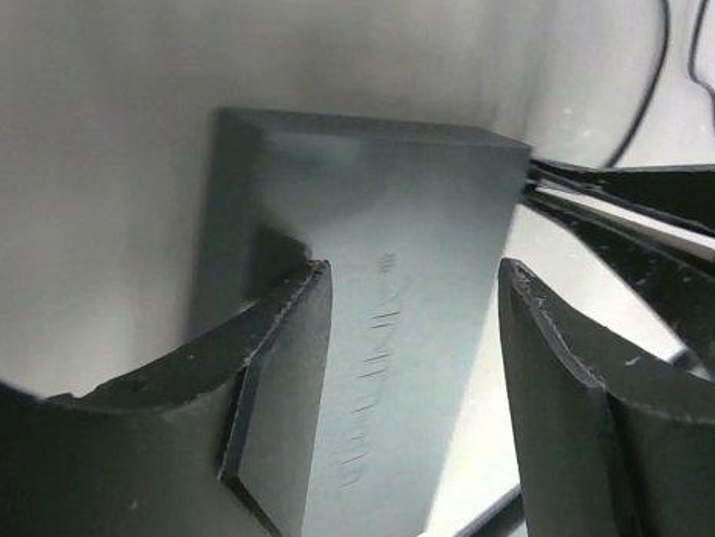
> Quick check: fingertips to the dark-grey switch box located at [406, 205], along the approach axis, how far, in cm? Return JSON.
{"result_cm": 2.2}
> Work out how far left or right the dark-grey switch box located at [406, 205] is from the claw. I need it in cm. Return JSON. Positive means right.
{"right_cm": -0.2}
